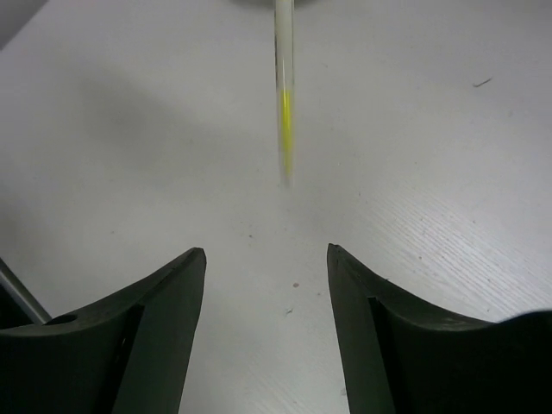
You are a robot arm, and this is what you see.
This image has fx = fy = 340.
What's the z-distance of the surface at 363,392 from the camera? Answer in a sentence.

The distance between the lens and the surface at 363,392 is 8.9cm.

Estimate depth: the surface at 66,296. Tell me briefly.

From the lens, the surface at 66,296 is about 38.3cm away.

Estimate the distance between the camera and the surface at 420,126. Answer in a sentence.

From the viewpoint of this photo, the surface at 420,126 is 36.2cm away.

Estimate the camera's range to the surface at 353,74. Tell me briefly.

From the lens, the surface at 353,74 is about 38.7cm away.

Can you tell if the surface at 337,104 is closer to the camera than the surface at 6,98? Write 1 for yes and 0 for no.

1

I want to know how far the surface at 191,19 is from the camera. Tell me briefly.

The depth at the surface at 191,19 is 43.8cm.

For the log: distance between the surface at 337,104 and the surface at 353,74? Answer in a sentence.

The vector from the surface at 337,104 to the surface at 353,74 has a length of 4.1cm.

